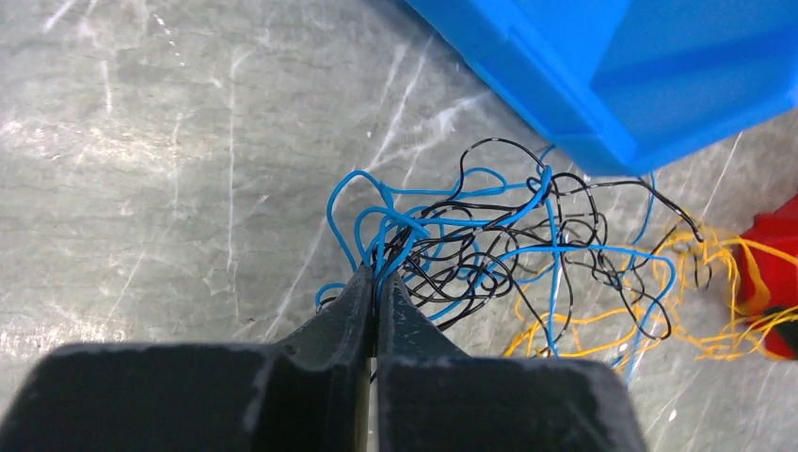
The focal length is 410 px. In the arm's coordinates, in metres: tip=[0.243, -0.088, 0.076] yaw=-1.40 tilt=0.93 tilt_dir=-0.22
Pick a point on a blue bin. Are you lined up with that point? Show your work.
Blue bin: pixel (635, 77)
Going straight down, the gripper lands at: (327, 255)
Error right in the picture ≈ 0.175 m
Error up in the picture ≈ 0.104 m
Picture right, in the arm's axes = (cos(yaw), sin(yaw)) = (cos(-1.40), sin(-1.40)) = (0.170, -0.985)
Picture up, in the arm's axes = (-sin(yaw), cos(yaw)) = (0.985, 0.170)
Move = error right × picture right + error up × picture up = 0.175 × (0.170, -0.985) + 0.104 × (0.985, 0.170) = (0.132, -0.155) m
New position = tip + move = (0.243, -0.088) + (0.132, -0.155) = (0.375, -0.243) m
Distance to move = √(0.132² + (-0.155)²) = 0.204 m
Lined up (within 0.02 m)? 0.204 ≥ 0.02, so no
